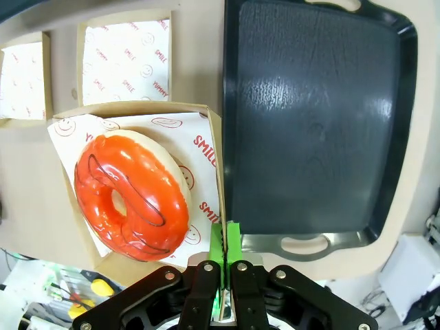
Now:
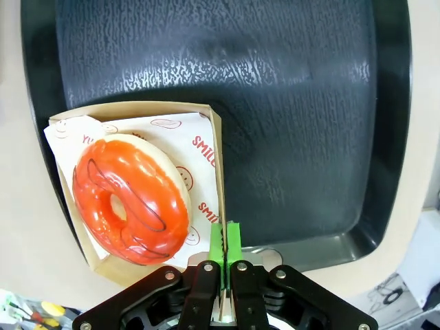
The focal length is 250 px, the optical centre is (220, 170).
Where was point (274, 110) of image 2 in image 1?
[340, 163]
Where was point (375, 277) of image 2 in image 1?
[373, 263]
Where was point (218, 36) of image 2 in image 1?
[324, 125]
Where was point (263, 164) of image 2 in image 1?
[329, 188]
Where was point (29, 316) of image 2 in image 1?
[69, 296]
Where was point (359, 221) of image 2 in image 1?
[369, 222]
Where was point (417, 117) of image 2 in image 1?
[406, 169]
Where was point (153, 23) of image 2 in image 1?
[296, 112]
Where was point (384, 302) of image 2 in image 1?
hidden
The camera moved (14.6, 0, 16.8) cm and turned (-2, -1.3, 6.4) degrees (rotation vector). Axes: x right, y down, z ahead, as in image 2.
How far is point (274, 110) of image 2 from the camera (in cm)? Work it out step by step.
In image 1: (340, 163)
Lens distortion: too large to triangulate
Estimated depth ≈ 17.6 cm
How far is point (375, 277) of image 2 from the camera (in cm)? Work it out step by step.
In image 1: (373, 263)
Lens distortion: too large to triangulate
Estimated depth ≈ 27.3 cm
